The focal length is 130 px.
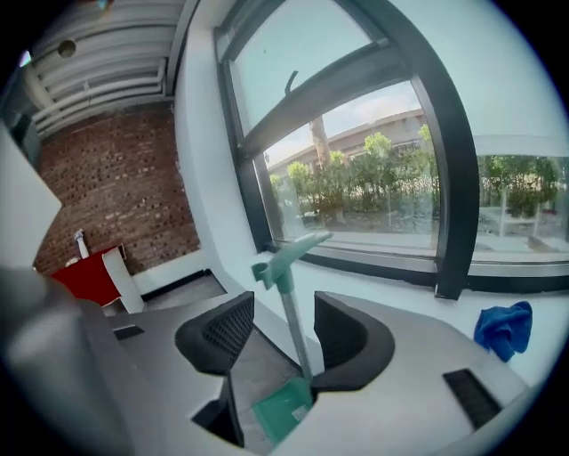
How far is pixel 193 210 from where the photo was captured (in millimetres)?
1239

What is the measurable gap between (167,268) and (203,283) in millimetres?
535

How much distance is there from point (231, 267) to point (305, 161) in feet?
2.369

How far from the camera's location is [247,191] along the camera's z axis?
2.709ft

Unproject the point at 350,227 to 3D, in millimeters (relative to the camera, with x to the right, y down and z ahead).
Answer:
(277, 8, 521)

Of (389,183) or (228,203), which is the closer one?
(389,183)

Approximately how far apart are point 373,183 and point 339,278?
0.365 m

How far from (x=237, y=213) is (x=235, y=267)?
0.336 m

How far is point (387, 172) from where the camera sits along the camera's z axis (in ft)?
1.140

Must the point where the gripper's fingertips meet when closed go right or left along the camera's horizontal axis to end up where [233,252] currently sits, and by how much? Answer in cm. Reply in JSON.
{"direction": "left", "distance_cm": 30.9}

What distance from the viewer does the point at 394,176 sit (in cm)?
33.5

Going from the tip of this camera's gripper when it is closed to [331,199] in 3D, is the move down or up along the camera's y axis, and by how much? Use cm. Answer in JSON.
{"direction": "up", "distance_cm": 16.3}

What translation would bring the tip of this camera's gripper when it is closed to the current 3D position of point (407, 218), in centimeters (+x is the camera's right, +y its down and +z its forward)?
(40.6, -7.5, 23.5)

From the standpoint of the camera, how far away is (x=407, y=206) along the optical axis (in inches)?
13.00

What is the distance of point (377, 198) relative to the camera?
402 mm

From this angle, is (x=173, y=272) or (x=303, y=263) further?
(x=173, y=272)

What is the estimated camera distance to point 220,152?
72.1cm

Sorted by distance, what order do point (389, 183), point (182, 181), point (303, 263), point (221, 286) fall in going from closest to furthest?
point (389, 183), point (303, 263), point (221, 286), point (182, 181)

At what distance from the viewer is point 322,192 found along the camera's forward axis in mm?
571

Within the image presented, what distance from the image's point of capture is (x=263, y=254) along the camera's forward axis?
2.827 ft

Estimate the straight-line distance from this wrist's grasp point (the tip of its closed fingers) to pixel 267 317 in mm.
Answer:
463

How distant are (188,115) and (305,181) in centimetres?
80.7

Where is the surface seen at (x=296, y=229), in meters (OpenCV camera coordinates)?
(0.074, 0.022, 0.786)

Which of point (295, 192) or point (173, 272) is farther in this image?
point (173, 272)

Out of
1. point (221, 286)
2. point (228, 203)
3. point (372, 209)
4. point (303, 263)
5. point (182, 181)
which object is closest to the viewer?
point (372, 209)

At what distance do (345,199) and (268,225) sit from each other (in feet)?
1.843

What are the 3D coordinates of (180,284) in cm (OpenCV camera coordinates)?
(-132.7, 75.9, 139.0)
